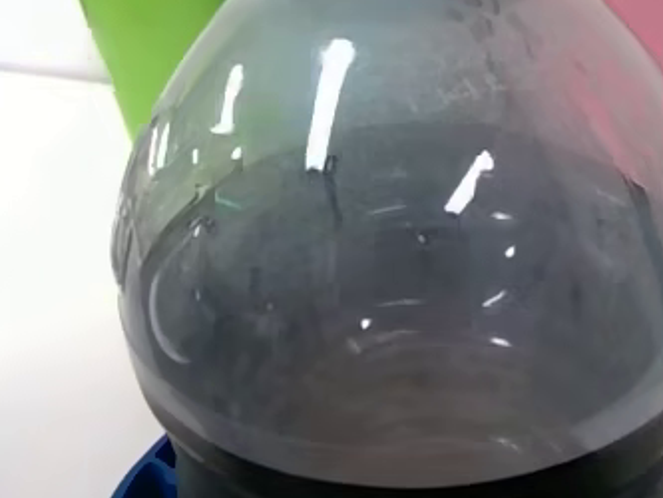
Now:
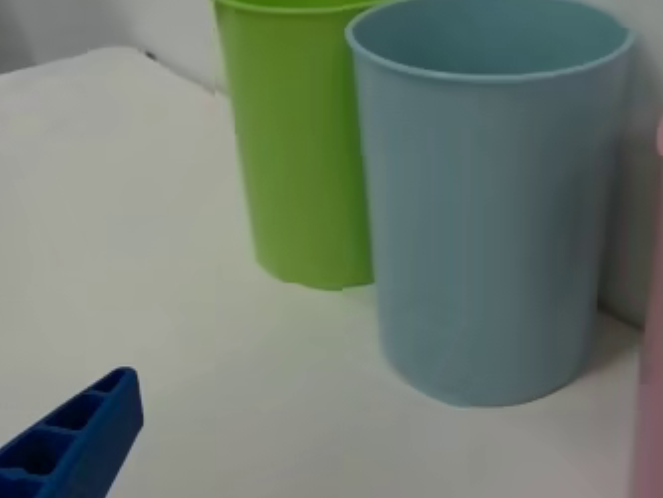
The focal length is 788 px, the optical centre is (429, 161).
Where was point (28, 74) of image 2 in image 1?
out of view
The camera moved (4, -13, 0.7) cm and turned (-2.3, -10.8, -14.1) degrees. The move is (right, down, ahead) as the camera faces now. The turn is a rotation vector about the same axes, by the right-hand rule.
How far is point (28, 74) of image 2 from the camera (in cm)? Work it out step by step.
Match in image 1: out of view, so can't triangulate
Depth ≈ 100.8 cm
